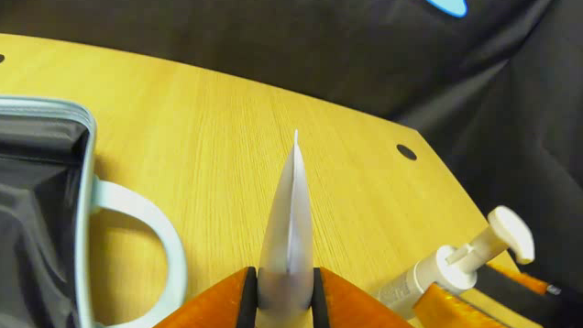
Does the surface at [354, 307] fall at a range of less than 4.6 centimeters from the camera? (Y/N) N
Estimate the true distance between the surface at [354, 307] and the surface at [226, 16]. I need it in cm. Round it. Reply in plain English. Best guess: 54 centimeters.
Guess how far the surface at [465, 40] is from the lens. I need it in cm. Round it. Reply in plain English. Approximately 60 centimeters.
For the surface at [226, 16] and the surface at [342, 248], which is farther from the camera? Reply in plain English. It's the surface at [226, 16].
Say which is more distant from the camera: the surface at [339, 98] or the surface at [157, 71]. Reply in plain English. It's the surface at [339, 98].
